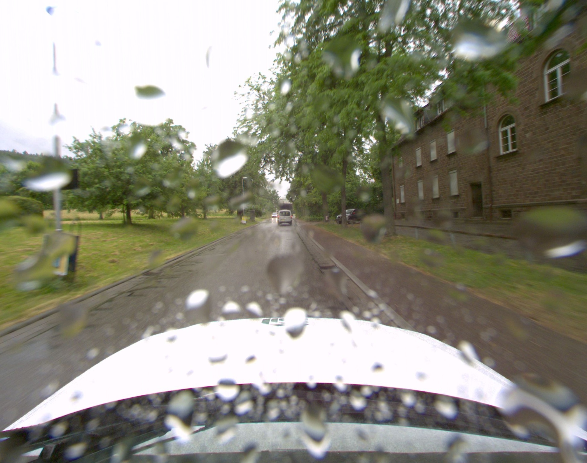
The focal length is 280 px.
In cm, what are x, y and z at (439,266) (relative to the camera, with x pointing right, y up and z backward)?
(322, -75, -652)

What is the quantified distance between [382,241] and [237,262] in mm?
5598

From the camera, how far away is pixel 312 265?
7.95m

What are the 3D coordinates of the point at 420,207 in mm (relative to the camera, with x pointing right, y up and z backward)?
(12261, 2361, -28059)

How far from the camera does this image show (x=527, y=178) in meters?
15.7

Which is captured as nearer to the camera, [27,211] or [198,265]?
[198,265]

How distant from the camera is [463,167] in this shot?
2102 centimetres

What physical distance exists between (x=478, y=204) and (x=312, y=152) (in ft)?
40.4

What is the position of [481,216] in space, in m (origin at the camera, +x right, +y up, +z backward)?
(12.50, 1.03, -19.57)

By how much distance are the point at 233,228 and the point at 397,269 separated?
21342mm

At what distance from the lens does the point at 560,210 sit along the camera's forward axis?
1393cm

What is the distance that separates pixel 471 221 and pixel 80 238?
2065cm

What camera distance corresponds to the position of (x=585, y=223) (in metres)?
12.6

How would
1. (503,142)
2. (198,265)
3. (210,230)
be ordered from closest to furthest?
(198,265) < (503,142) < (210,230)

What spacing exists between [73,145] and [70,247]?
33.0 feet

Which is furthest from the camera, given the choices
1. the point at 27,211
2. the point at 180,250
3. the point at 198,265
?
the point at 27,211

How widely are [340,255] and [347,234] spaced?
6427 mm

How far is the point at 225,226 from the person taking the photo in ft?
90.7

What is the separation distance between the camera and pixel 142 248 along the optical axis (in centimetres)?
1074

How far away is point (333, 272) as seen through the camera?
7.19m

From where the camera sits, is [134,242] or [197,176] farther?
[197,176]

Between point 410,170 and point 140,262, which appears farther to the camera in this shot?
point 410,170

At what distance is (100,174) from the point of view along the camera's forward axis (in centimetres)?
1325
